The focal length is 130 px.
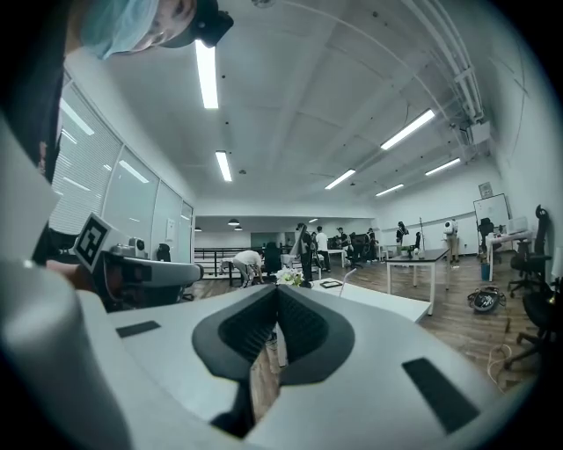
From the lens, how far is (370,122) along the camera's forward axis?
7.564 ft

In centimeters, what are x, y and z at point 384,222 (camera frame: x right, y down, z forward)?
(459.5, 1.4, 510.1)

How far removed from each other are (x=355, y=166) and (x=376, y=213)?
9.316 ft

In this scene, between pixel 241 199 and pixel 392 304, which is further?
pixel 241 199

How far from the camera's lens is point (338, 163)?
13.244 feet

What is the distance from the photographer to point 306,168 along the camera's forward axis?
14.362 feet

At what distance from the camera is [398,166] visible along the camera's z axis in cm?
360.0

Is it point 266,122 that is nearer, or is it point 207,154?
point 266,122

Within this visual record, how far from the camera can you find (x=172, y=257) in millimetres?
2525

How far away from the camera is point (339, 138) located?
2.972 meters

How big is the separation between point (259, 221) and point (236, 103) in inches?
189.24

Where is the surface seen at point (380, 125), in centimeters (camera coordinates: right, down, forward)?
(232.4, -231.0, 229.6)

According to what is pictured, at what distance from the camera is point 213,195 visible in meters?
4.473

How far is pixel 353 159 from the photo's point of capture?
3733 mm

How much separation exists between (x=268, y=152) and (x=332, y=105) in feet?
6.878

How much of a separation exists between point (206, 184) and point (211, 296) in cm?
389.3

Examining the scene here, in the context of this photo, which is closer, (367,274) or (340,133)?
(340,133)
